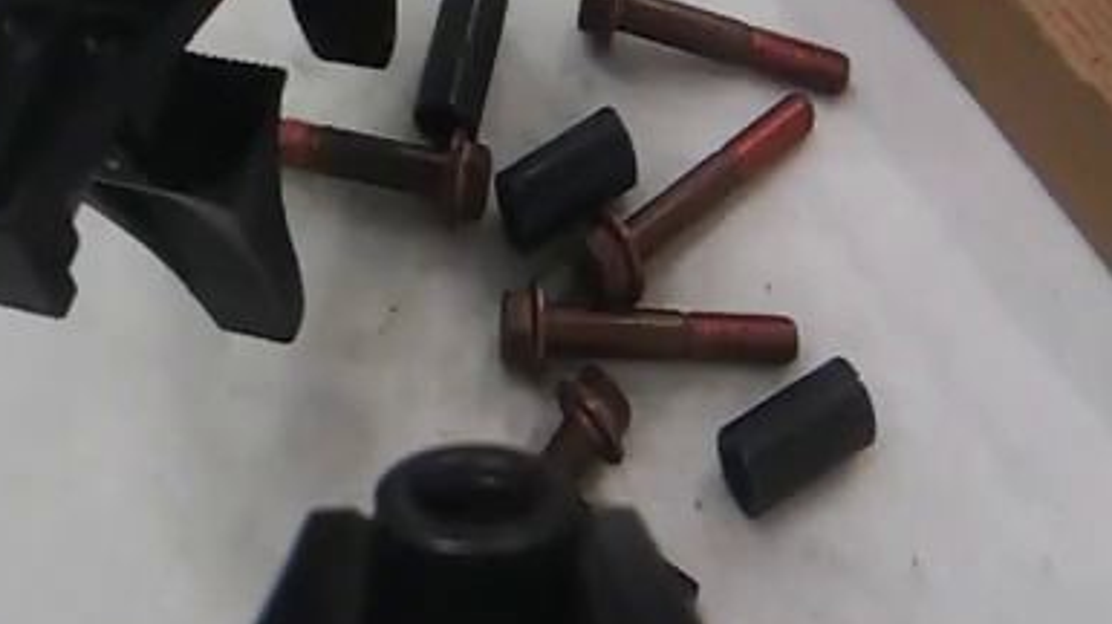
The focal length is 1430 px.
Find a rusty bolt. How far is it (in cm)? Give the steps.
Location: (544, 330)
Edge pixels: (501, 327), (795, 327)
Span in pixels = 795 − 501 = 294 px
True span ≈ 6.2 cm
Distance from the camera = focal length × true span ÷ span in pixels = 1430 × 6.2 ÷ 294 = 30.2 cm
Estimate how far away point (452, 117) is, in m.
0.314
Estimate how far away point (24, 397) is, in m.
0.290
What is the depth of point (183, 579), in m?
0.276
